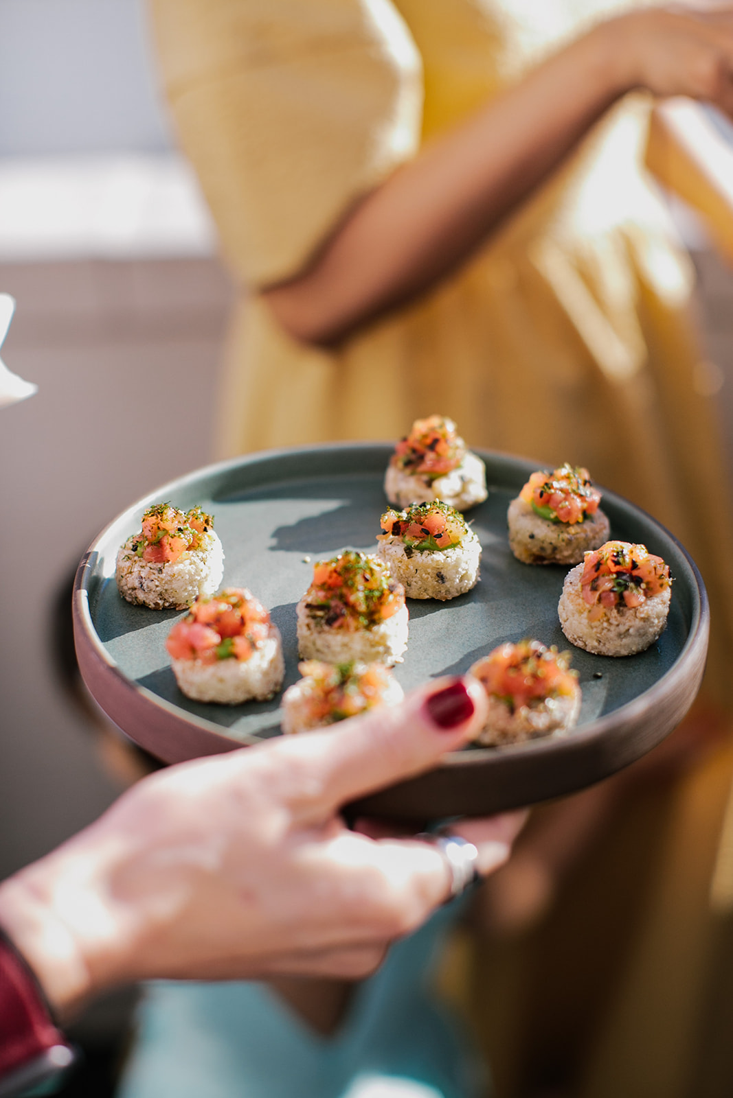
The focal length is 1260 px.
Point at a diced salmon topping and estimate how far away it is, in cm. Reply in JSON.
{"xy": [525, 673], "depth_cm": 45.7}
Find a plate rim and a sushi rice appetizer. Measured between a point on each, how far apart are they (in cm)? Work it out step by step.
Plate rim: at (455, 757), depth ≈ 43.1 cm
Sushi rice appetizer: at (336, 693), depth ≈ 46.1 cm
Difference in the image plane ≈ 4.5 cm
Depth difference = 46.1 − 43.1 = 3.0 cm
Straight-line distance = √(difference in the image plane² + depth difference²) = √(4.5² + 3.0²) = 5.4 cm
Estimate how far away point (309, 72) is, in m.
0.67
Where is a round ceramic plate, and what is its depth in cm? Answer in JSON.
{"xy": [443, 637], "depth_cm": 52.3}
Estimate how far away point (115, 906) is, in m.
0.41
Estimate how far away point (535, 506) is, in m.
0.55
